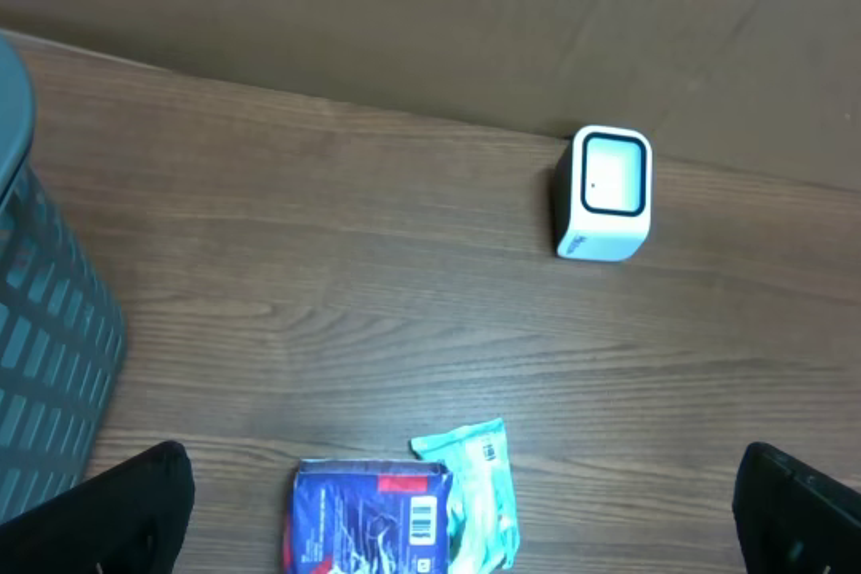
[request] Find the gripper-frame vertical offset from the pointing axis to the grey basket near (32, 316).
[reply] down by 7 cm
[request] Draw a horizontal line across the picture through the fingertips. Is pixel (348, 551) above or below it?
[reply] below
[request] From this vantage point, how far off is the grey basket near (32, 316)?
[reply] 28 cm
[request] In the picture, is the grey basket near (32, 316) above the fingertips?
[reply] yes
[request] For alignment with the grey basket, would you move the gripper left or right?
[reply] left
